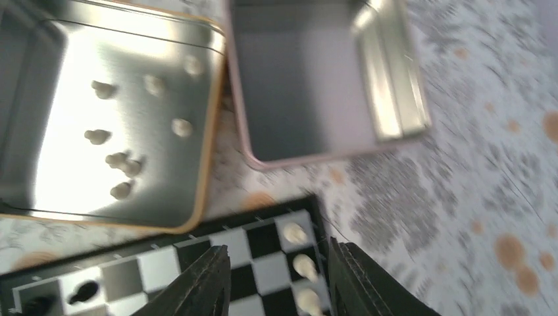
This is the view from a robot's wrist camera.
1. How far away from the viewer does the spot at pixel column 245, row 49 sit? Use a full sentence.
The spot at pixel column 245, row 49 sits 30.7 cm from the camera.
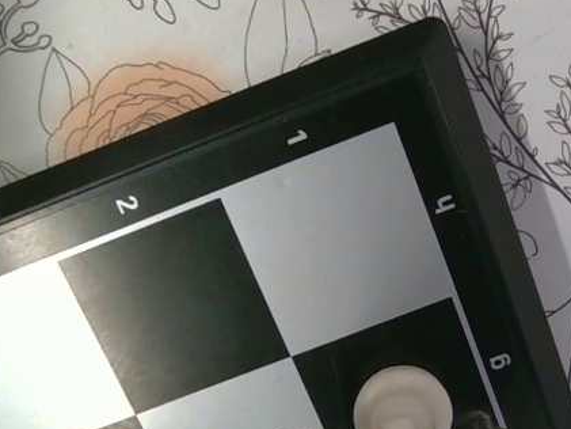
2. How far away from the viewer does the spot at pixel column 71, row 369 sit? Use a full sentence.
The spot at pixel column 71, row 369 sits 11.4 cm from the camera.
